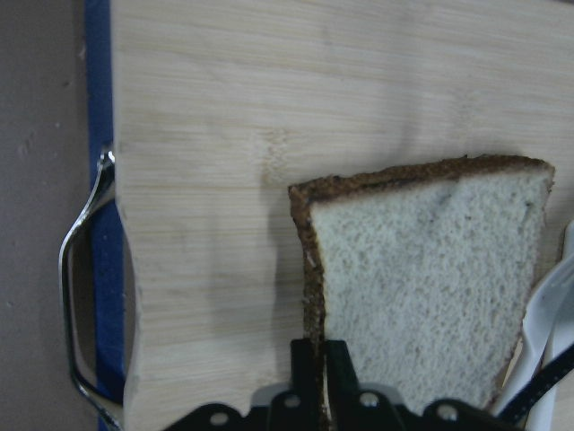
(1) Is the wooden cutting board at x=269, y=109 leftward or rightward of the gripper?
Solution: left
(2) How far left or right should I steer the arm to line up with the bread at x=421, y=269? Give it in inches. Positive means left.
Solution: -1.5
